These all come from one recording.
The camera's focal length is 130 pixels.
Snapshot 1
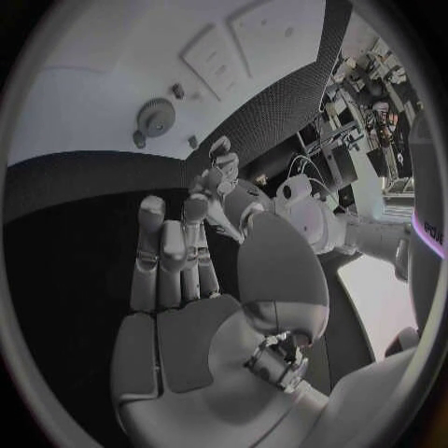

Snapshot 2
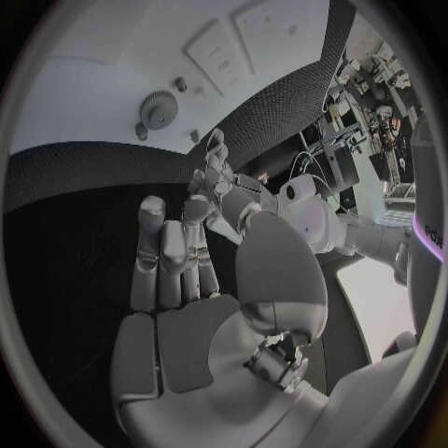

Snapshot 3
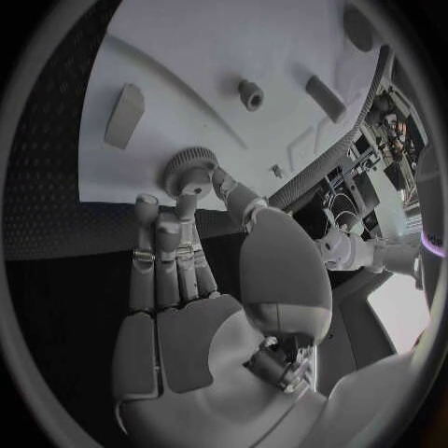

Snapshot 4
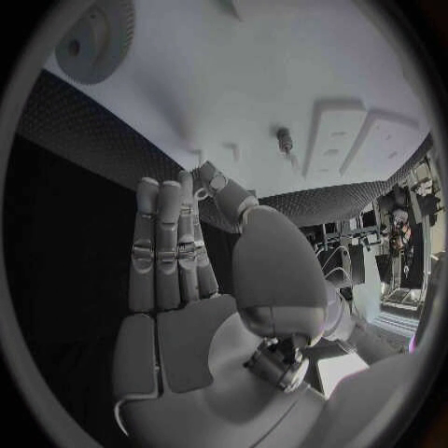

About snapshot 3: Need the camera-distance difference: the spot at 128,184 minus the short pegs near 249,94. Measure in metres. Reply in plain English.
Roughly 0.042 m farther from the camera.
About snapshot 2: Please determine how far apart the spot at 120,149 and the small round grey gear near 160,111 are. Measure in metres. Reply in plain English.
They're about 0.110 m apart.
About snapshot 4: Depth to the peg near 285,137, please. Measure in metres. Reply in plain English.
0.099 m from the camera.
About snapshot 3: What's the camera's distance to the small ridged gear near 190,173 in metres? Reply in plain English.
It's about 0.110 m away.
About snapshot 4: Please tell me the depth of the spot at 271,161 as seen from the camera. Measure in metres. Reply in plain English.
The spot at 271,161 sits about 0.147 m away.
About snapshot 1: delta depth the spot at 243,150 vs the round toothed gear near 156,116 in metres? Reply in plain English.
The spot at 243,150 sits 0.323 m further back.
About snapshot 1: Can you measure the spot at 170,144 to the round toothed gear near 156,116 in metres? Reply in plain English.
That's roughly 0.096 m.
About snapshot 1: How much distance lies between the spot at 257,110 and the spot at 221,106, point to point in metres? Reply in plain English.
Roughly 0.120 m in a straight line.
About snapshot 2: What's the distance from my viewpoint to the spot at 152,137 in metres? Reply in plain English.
Estimated at 0.204 m.
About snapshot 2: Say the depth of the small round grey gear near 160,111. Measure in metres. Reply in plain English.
It's about 0.145 m away.
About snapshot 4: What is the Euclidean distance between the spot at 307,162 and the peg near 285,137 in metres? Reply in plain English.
Close to 0.065 m.
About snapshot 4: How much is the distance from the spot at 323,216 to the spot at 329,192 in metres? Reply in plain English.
Roughly 0.219 m in a straight line.
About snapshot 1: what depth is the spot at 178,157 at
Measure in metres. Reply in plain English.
It's 0.296 m away.
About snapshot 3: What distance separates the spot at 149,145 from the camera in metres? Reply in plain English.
Looks like 0.080 m.
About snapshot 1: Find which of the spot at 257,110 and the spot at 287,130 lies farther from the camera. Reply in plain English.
It would be the spot at 287,130.
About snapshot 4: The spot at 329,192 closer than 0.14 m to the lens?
No
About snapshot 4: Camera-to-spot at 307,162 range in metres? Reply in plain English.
Estimated at 0.136 m.
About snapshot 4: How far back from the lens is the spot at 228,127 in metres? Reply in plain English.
The depth is 0.106 m.
